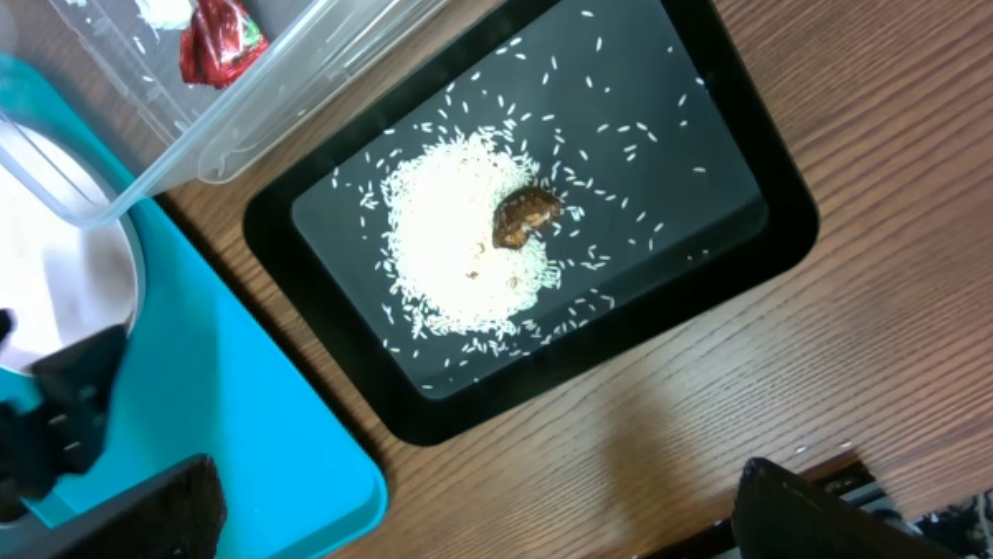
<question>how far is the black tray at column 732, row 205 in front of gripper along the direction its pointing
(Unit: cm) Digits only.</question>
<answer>22.2</answer>
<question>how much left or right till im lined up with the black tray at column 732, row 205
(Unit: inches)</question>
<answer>right 5.6</answer>
